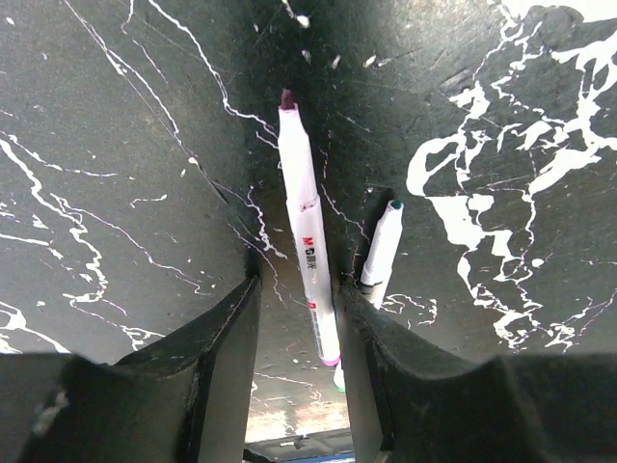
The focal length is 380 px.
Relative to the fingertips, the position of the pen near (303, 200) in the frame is higher.
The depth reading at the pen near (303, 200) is 0.11 m.
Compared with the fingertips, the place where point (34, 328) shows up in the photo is lower.
